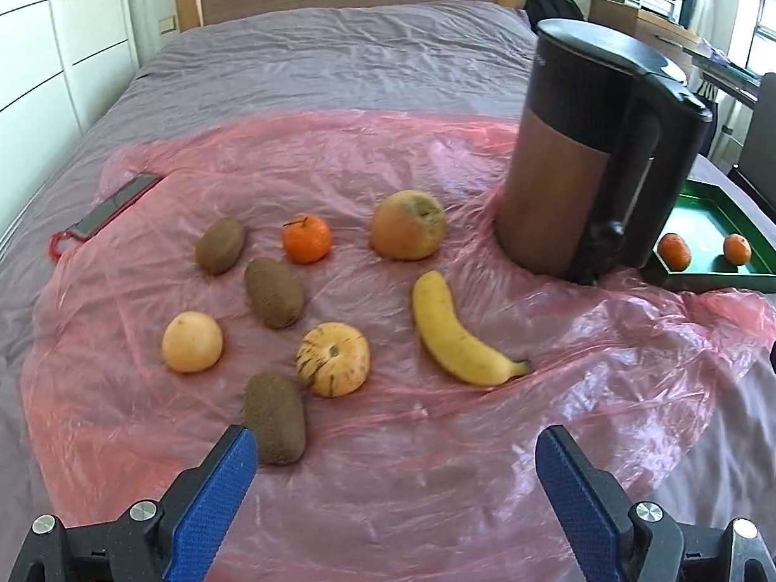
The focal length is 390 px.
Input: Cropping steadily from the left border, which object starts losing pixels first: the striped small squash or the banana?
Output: The striped small squash
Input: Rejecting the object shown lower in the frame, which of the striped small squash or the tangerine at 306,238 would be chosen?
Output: The tangerine
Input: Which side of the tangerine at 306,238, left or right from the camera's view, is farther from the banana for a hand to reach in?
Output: Left
